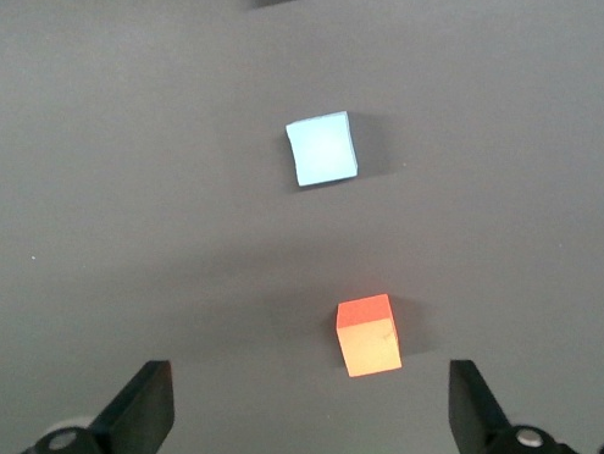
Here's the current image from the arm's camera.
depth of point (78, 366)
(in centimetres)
64.1 cm
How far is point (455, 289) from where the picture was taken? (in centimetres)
55.1 cm
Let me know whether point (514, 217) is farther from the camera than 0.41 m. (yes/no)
Yes
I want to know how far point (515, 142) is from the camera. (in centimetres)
49.4 cm
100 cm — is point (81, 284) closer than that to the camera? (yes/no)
Yes
